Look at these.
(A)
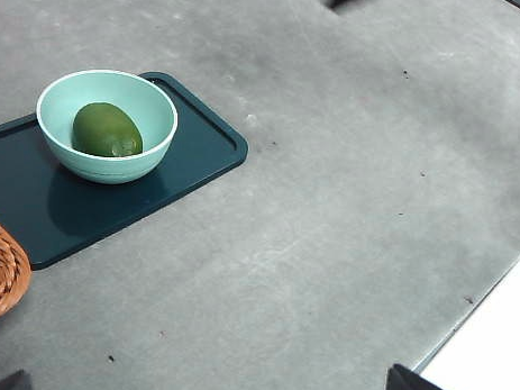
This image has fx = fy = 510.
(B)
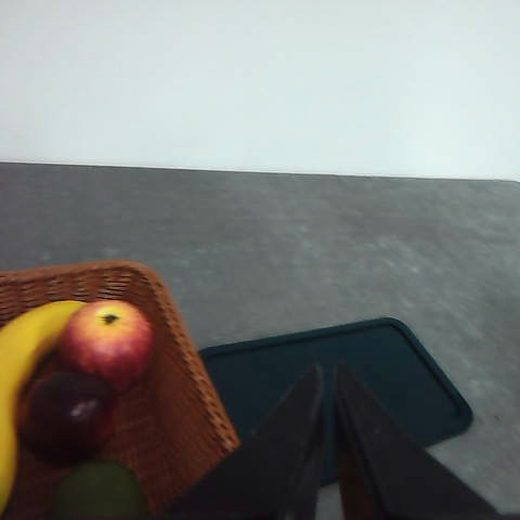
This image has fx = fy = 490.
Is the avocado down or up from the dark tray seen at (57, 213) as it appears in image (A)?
up

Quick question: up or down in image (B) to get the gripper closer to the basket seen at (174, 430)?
down

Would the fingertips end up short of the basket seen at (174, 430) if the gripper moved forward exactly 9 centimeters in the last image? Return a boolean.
true

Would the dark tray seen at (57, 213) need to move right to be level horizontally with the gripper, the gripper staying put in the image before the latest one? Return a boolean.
true

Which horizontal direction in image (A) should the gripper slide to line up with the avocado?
left

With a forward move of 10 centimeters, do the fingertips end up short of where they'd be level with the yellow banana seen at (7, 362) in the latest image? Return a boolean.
true

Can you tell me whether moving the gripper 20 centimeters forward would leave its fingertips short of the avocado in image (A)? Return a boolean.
true

